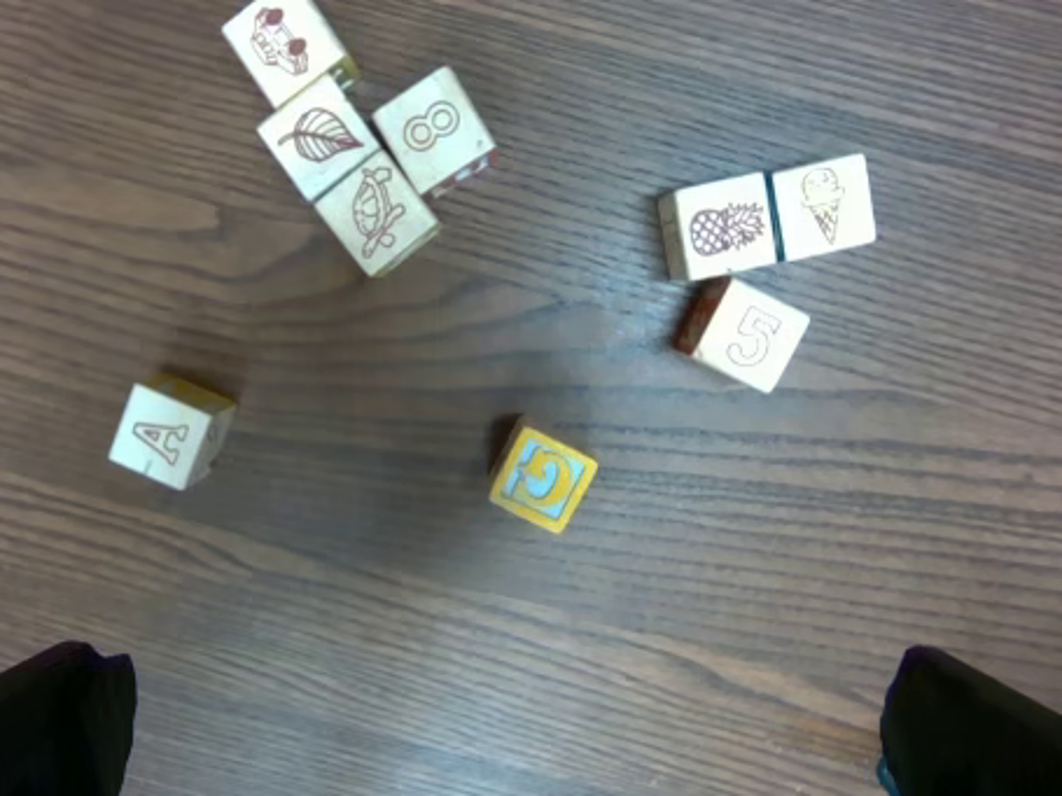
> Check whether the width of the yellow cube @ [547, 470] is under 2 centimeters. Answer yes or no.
No.
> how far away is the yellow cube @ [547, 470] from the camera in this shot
Approximately 0.265 meters.
